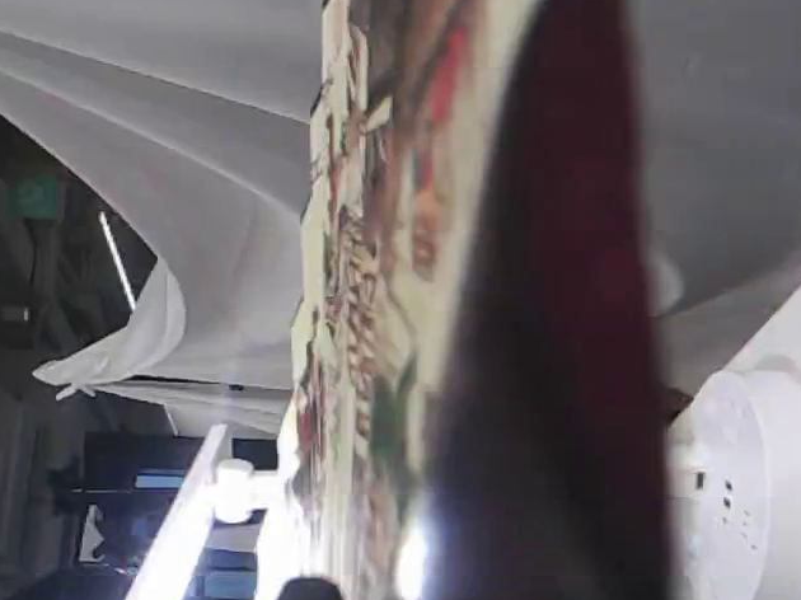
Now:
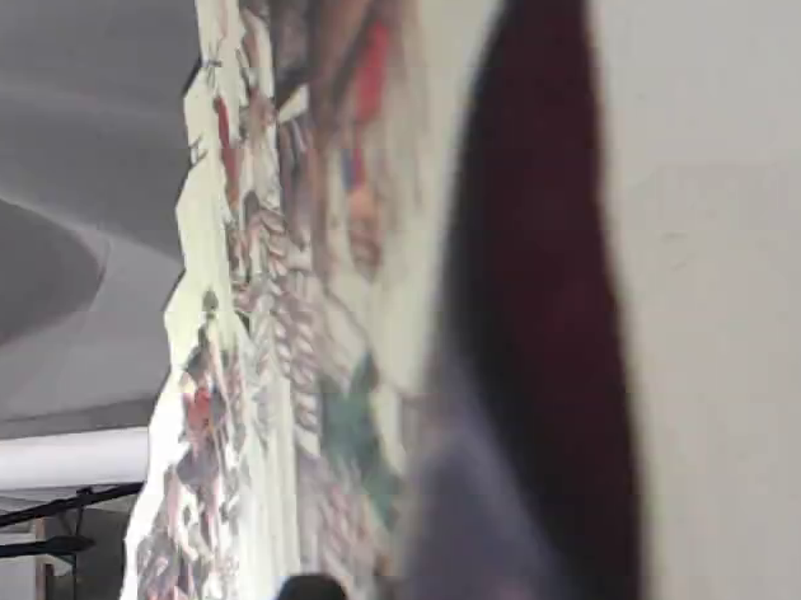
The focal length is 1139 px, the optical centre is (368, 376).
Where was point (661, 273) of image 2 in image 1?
out of view
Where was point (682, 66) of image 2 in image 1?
out of view
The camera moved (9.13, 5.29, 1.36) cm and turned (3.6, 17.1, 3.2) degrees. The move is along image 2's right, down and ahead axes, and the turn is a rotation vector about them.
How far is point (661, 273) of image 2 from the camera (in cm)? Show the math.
Same point in image 1: out of view, so can't triangulate
Depth: about 27.3 cm
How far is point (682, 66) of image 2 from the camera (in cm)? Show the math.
Same point in image 1: out of view, so can't triangulate
Depth: about 26.8 cm
